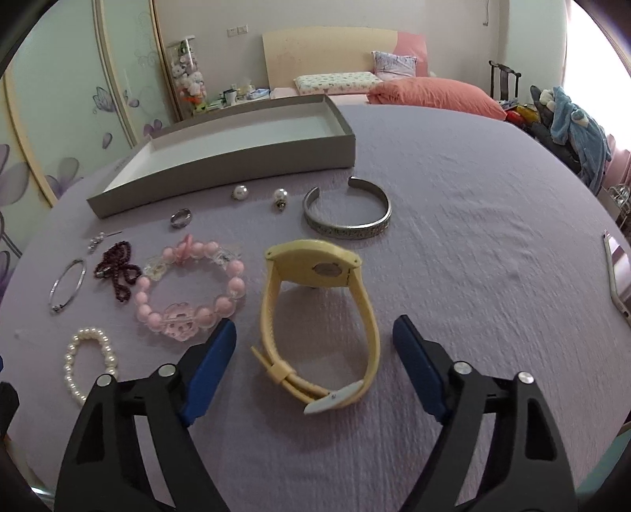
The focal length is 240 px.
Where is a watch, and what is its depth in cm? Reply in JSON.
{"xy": [316, 264], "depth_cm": 12.0}
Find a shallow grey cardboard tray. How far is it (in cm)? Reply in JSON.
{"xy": [334, 151], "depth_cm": 20.9}
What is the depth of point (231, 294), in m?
0.144
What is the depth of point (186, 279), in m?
0.155
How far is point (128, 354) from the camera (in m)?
0.117
